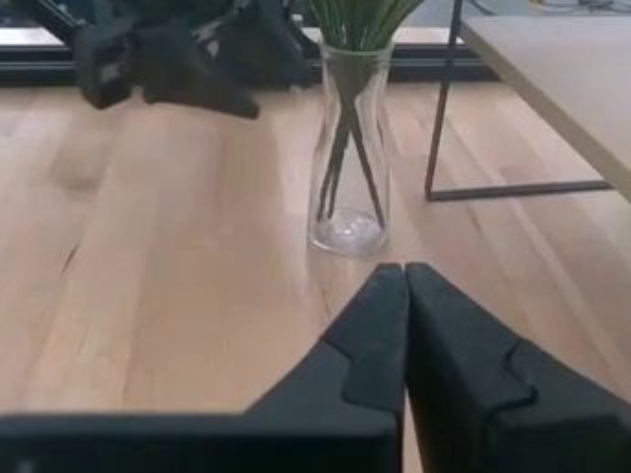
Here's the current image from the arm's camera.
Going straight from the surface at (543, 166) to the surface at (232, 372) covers 33.3 cm.
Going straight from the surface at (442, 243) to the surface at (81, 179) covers 28.4 cm.
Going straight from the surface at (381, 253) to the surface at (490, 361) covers 34.7 cm.
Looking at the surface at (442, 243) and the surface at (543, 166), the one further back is the surface at (543, 166).
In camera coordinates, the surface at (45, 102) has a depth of 59.1 cm.
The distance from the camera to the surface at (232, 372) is 33.0 cm.
